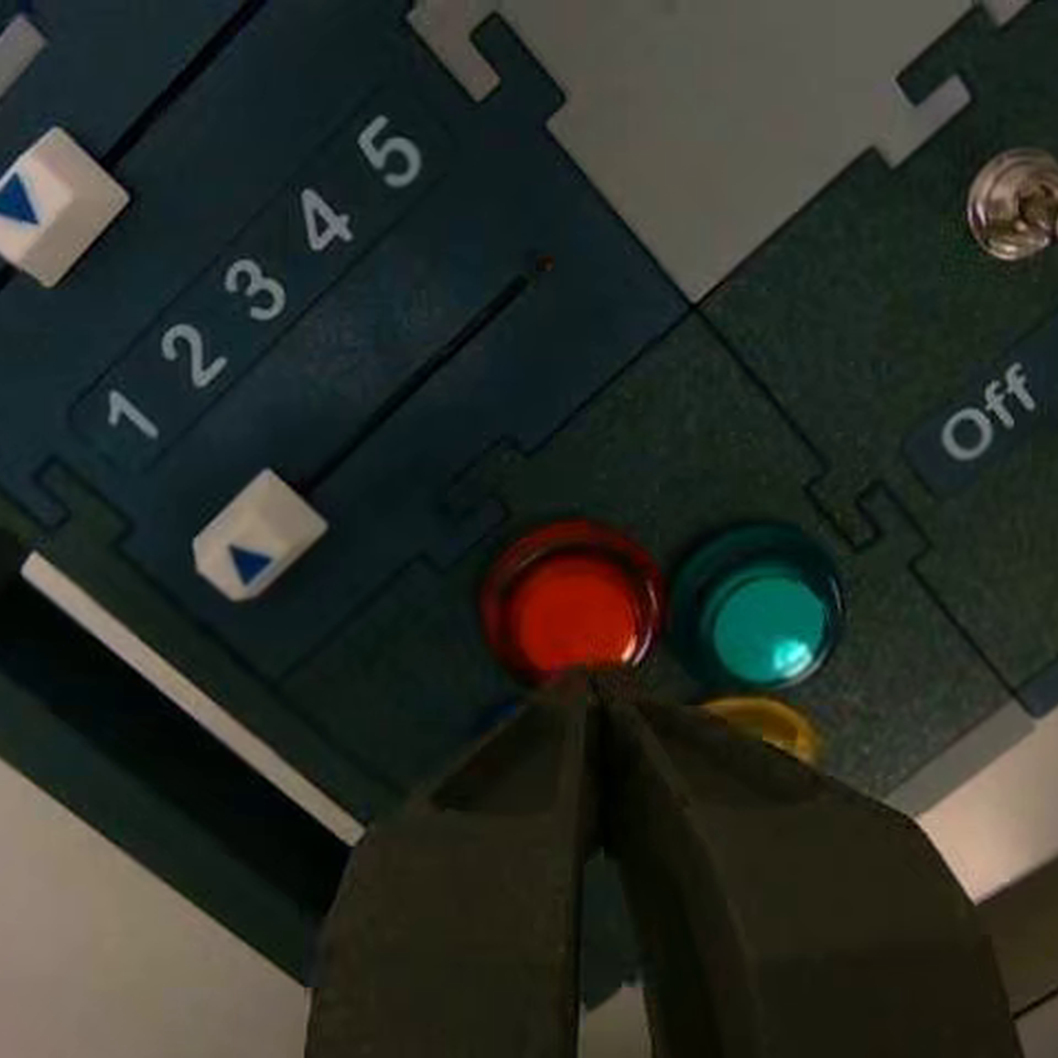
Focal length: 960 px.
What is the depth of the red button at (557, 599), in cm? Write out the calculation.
True size ≈ 3.2 cm
Edges: (480, 615), (659, 579)
Size in the image = sqrt((659 - 480)^2 + (615 - 579)^2) = 183 px
Depth = focal length * true size / size in the image = 960 * 3.2 / 183 = 16.8 cm
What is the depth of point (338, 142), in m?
0.144
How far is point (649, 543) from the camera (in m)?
0.169
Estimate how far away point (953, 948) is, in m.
0.070
